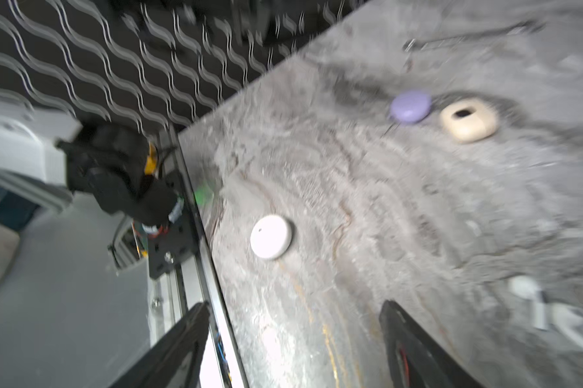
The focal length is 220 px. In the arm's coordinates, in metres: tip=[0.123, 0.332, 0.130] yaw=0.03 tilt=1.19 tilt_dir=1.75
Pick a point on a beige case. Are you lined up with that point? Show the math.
Beige case: at (468, 117)
Going straight down, the gripper lands at: (342, 349)
Gap right in the image ≈ 0.172 m
Gap up in the image ≈ 0.188 m
Image right, in the arm's axes = (cos(yaw), sin(yaw)) = (cos(0.03), sin(0.03)) = (1.000, 0.030)
Image up, in the arm's axes = (-sin(yaw), cos(yaw)) = (-0.030, 1.000)
Move = gap right * image right + gap up * image up = 0.172 * (1.000, 0.030) + 0.188 * (-0.030, 1.000) = (0.166, 0.193) m
New position = tip + move = (0.123, 0.332) + (0.166, 0.193) = (0.289, 0.525) m
Distance to move = sqrt(0.166^2 + 0.193^2) = 0.255 m
Lined up (within 0.02 m)? 0.255 >= 0.02, so no
